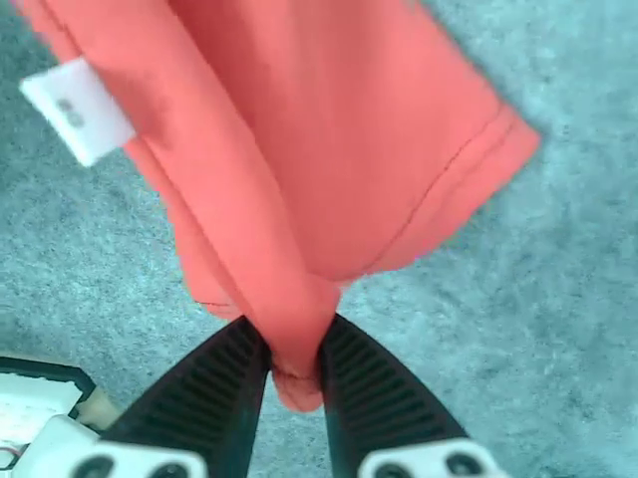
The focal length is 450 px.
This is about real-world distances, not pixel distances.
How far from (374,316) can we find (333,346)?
0.10 m

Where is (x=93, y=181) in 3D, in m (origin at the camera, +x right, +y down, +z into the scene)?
(-0.099, -0.024, 0.189)

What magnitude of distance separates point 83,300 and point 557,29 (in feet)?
0.76

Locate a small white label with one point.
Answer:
[79, 111]

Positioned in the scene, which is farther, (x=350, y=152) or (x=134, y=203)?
(x=134, y=203)

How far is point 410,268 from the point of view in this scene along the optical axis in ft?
0.66

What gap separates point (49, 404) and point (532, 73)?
27.3 cm

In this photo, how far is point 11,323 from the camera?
23.1 cm

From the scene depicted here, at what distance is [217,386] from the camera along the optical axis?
3.74 inches

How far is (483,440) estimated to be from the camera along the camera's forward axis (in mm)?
252

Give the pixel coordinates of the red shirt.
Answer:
(290, 169)

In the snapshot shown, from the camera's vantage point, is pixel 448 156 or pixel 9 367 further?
pixel 9 367

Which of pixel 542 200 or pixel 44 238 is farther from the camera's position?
pixel 44 238

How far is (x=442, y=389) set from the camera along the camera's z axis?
0.772 feet

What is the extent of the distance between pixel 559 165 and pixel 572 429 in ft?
0.51

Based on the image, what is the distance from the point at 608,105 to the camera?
6.34 inches

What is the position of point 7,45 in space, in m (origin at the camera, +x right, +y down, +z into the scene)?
(-0.118, -0.071, 0.164)

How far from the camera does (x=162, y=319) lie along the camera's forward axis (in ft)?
0.73

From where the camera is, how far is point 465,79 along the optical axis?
0.15 metres
